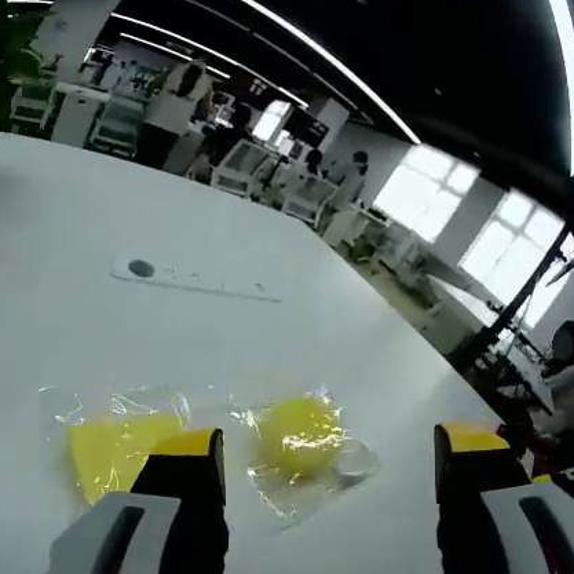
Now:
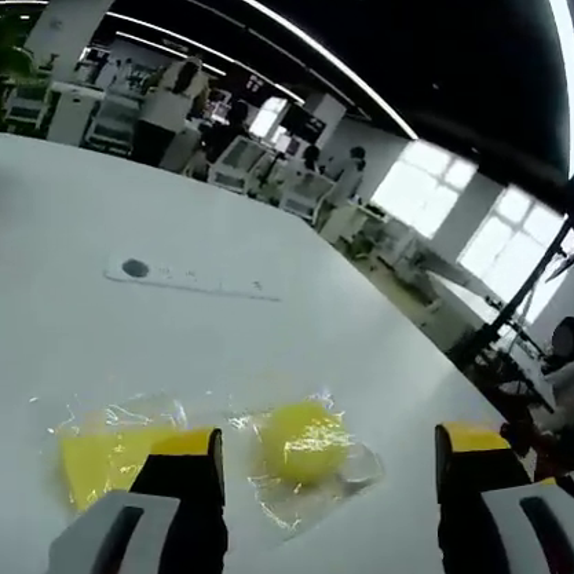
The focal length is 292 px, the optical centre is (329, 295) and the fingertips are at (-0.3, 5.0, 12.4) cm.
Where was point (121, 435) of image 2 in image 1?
[128, 424]
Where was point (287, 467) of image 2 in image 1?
[284, 458]
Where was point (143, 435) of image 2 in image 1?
[149, 424]
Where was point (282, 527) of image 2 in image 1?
[280, 517]
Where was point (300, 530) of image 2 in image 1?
[297, 520]
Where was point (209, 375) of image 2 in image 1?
[210, 372]
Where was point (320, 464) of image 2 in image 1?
[316, 457]
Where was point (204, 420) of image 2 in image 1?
[206, 415]
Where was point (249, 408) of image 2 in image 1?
[249, 403]
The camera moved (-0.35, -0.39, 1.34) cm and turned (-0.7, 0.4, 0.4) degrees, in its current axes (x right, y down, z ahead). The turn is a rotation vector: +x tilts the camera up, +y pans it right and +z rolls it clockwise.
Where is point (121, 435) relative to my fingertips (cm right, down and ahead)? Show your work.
Match in image 1: (128, 424)
Lens distortion: too large to triangulate
Depth by eye: about 13.8 cm
Right of the camera: about -13.6 cm
Down from the camera: about 9.2 cm
Offset = (right, down, depth) - fingertips = (-13.6, 9.2, 13.8) - (-0.3, 5.0, 12.4) = (-13.3, 4.2, 1.4) cm
If I closed now, would that point be between the fingertips? no
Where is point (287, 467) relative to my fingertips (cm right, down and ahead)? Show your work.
Match in image 1: (284, 458)
Lens distortion: too large to triangulate
Depth by eye: about 21.1 cm
Right of the camera: about -3.6 cm
Down from the camera: about 14.3 cm
Offset = (right, down, depth) - fingertips = (-3.6, 14.3, 21.1) - (-0.3, 5.0, 12.4) = (-3.3, 9.3, 8.7) cm
If I closed now, would that point be between the fingertips? no
